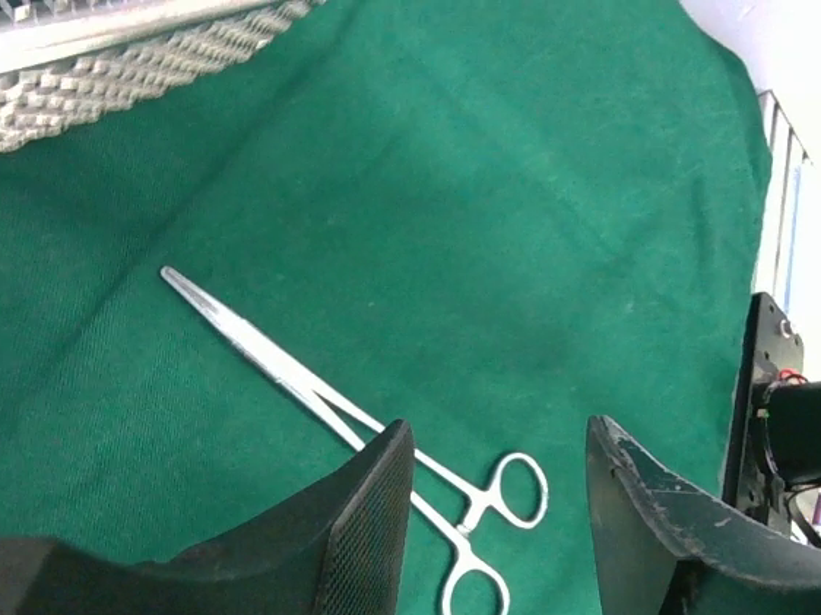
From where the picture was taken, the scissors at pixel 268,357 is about 185 mm away.
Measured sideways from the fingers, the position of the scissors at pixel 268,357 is 68 mm to the left.
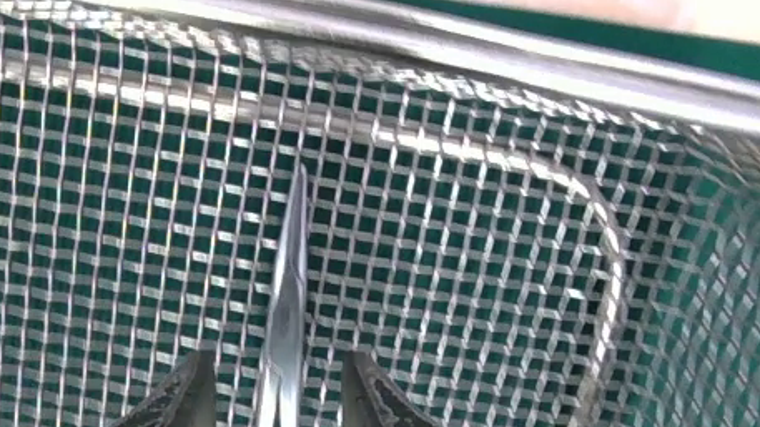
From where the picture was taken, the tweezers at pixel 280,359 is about 170 mm away.
